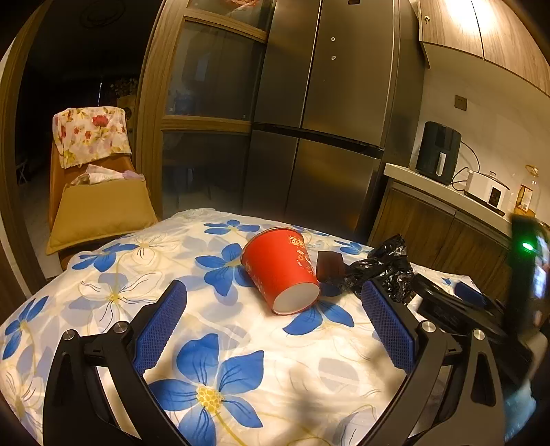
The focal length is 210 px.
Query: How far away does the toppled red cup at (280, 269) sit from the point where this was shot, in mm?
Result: 204 millimeters
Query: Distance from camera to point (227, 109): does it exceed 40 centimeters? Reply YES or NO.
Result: YES
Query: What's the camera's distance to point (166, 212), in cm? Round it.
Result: 103 centimeters
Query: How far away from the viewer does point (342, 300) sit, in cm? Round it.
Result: 24 centimeters
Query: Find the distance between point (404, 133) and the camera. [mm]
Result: 825 millimeters
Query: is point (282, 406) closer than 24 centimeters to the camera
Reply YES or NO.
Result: YES
